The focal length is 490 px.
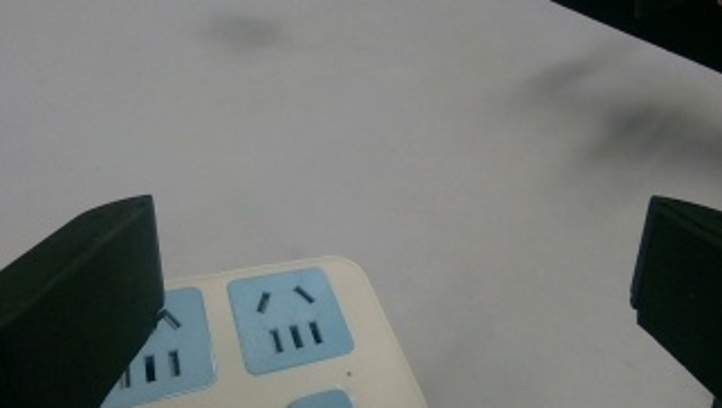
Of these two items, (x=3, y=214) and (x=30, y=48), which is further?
(x=30, y=48)

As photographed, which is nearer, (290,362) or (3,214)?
(290,362)

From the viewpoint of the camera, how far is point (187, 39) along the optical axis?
325mm

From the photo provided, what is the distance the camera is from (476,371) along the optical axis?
0.631ft

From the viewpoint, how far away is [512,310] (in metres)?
0.218

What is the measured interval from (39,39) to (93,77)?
0.180 ft

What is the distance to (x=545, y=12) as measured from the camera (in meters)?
0.521

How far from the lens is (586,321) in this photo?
222 millimetres

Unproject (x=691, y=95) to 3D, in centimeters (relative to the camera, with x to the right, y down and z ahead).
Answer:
(30.0, -9.9, 43.9)

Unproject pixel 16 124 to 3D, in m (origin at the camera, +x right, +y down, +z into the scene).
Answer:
(-0.170, -0.039, 0.234)

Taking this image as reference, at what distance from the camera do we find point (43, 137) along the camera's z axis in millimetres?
232

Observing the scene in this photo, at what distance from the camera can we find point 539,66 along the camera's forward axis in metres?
0.413

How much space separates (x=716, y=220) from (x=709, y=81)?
1.655 feet

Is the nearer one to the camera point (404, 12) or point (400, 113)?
point (400, 113)

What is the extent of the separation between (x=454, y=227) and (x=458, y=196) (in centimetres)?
2.5

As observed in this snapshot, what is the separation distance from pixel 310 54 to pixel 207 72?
0.079 meters

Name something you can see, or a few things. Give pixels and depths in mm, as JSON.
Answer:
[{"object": "power strip", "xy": [270, 357], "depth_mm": 147}]

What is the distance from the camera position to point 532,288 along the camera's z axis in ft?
0.754
